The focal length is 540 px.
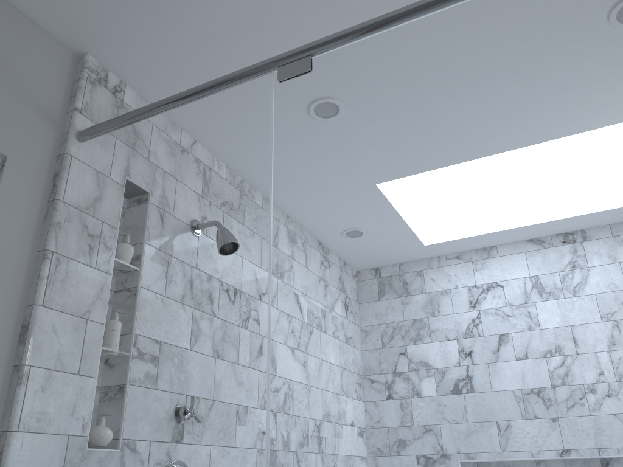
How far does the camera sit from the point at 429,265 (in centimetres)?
609

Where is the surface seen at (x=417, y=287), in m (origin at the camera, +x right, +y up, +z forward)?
(1.17, -0.60, 5.99)

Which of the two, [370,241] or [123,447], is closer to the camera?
[123,447]

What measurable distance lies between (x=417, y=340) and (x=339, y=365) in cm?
88

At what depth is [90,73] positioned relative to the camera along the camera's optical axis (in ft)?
6.00

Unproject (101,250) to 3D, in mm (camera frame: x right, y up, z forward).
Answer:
(-1963, -157, 5052)

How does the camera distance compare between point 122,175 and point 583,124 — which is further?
point 122,175

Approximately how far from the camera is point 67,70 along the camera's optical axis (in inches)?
70.4

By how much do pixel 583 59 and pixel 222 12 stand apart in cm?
434

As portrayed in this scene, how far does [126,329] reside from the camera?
4678 millimetres

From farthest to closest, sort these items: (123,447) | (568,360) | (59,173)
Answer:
(568,360) → (123,447) → (59,173)

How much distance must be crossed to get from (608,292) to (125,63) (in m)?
4.91

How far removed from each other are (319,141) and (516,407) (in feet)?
10.5

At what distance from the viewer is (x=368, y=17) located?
1.72 metres

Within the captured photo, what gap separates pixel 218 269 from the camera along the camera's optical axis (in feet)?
17.3

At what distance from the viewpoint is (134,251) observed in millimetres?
5161

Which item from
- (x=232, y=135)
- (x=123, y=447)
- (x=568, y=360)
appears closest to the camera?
(x=123, y=447)

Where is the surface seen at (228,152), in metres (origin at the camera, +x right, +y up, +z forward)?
(-0.91, 0.89, 5.92)

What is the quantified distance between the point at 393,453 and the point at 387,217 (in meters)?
2.39

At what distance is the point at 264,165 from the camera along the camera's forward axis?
19.3 ft

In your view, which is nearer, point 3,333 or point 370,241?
point 3,333

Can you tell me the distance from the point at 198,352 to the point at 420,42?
11.9 ft

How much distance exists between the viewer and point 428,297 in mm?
5875
